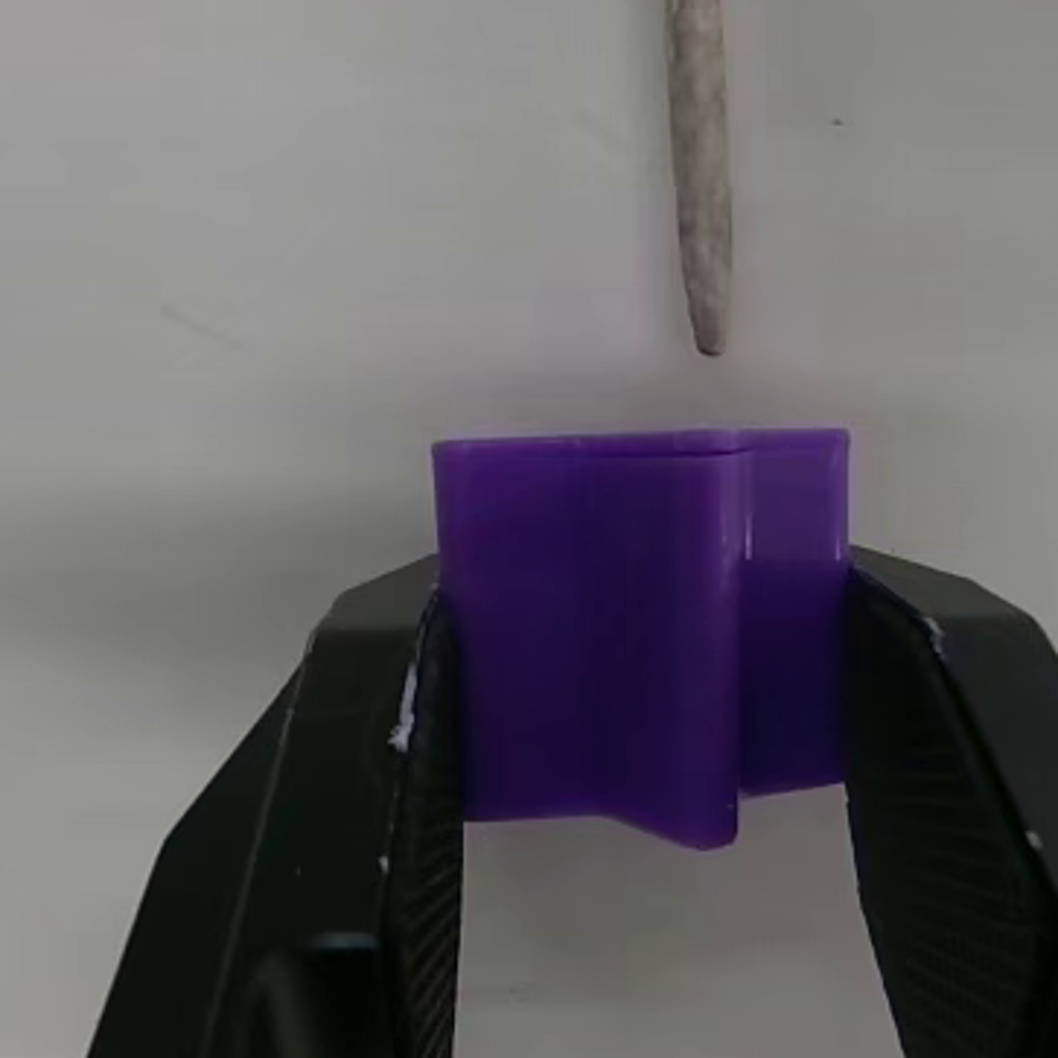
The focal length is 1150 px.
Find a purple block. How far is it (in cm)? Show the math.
Position in the image: (607, 633)
Endpoints: (639, 435), (647, 832)
Span in pixels = √((647 − 639)² + (832 − 435)²) = 397 px
Physical span ≈ 3.0 cm
Distance = focal length × physical span / span in pixels = 1150 × 3.0 / 397 = 8.7 cm
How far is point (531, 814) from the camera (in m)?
0.09
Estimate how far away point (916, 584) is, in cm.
8.4
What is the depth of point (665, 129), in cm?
10.5
